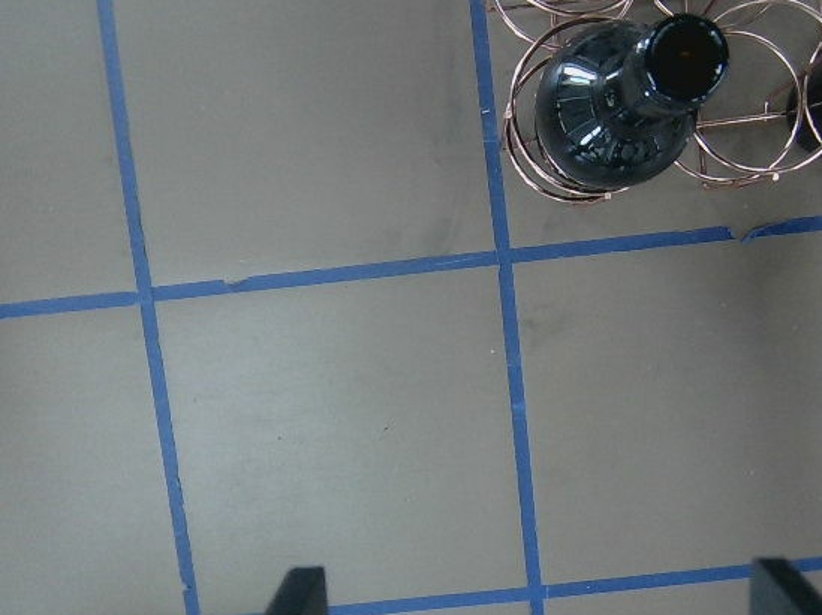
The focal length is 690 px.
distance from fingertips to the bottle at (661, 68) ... 0.153 m
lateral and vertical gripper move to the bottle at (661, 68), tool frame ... 0.043 m to the right; 0.132 m up
